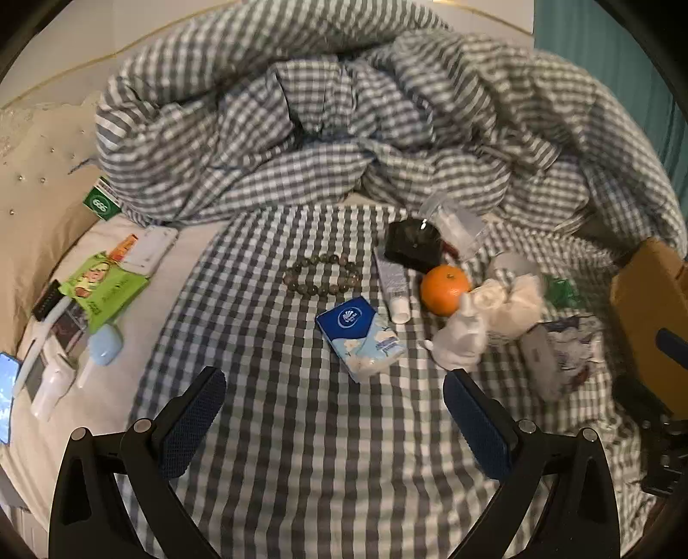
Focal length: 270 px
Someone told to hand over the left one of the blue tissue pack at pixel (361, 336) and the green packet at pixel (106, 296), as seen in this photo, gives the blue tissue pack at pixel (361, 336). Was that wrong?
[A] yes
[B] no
A

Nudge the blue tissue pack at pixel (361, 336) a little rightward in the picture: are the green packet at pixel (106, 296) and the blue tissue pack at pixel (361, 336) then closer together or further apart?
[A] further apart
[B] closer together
A

